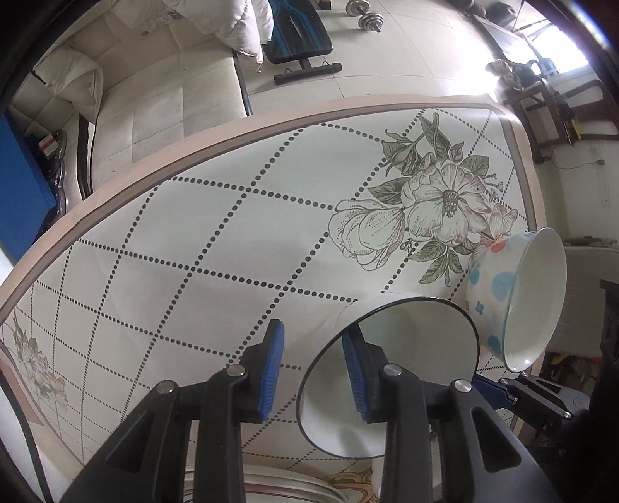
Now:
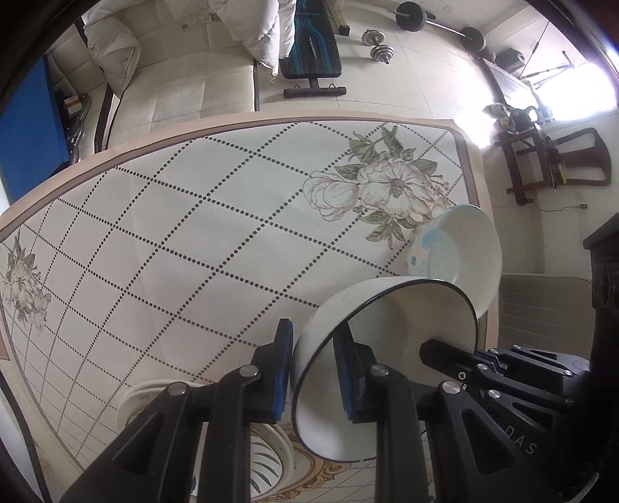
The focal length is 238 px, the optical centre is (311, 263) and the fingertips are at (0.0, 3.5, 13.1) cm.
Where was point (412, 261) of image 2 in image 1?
[477, 307]
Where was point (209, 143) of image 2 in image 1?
[182, 186]
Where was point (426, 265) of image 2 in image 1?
[500, 319]
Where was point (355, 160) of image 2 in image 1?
[395, 173]
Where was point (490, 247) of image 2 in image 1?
[558, 271]
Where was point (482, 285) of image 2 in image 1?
[544, 320]
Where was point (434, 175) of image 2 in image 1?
[487, 175]
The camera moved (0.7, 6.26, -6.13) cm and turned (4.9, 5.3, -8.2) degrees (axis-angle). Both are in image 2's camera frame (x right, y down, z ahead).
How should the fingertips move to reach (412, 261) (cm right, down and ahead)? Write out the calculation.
Same point in image 1: (477, 307)
Lens distortion: too large to triangulate
Depth ≈ 20.7 cm
Right of the camera ≈ 9.4 cm
Down from the camera ≈ -0.2 cm
From the fingertips = (right, down, depth) − fingertips = (9.4, -0.2, 20.7) − (0.0, 3.5, 13.1) = (9.4, -3.7, 7.6) cm
Would the fingertips close on that exact spot? no
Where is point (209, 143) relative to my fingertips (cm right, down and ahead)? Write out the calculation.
Same point in image 1: (182, 186)
Lens distortion: too large to triangulate
Depth ≈ 19.1 cm
Right of the camera ≈ -9.6 cm
Down from the camera ≈ -11.4 cm
From the fingertips = (right, down, depth) − fingertips = (-9.6, -11.4, 19.1) − (0.0, 3.5, 13.1) = (-9.6, -14.9, 6.0) cm
Would the fingertips close on that exact spot? no
